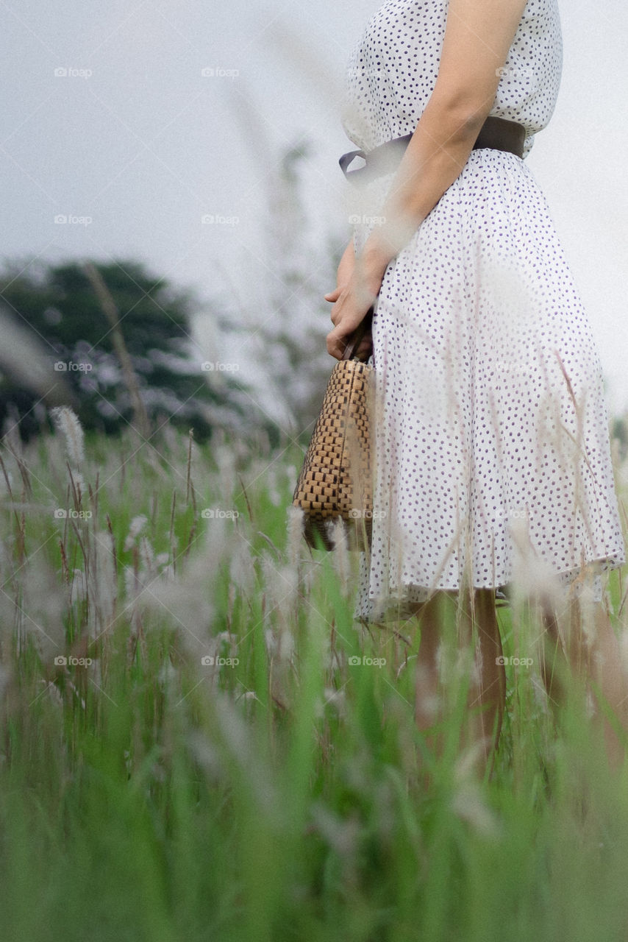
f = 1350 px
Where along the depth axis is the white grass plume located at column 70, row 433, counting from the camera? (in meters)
Around 1.82 m.

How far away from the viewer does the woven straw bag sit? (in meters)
Looks like 1.89 m.

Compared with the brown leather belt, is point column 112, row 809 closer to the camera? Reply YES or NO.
YES

